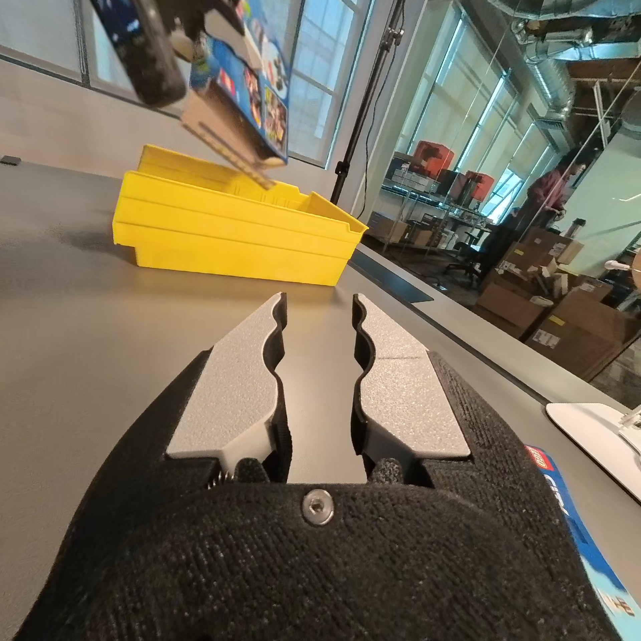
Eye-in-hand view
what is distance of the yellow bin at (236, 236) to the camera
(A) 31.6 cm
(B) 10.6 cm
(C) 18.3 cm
A
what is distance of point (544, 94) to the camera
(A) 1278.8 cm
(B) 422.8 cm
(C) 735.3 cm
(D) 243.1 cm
B
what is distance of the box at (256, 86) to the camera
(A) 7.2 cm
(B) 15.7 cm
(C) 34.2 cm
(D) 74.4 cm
C
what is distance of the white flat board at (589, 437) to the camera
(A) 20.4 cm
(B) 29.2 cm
B
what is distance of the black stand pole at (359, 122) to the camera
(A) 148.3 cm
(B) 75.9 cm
B
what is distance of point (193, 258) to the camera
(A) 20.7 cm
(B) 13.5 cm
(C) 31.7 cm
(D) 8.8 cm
C
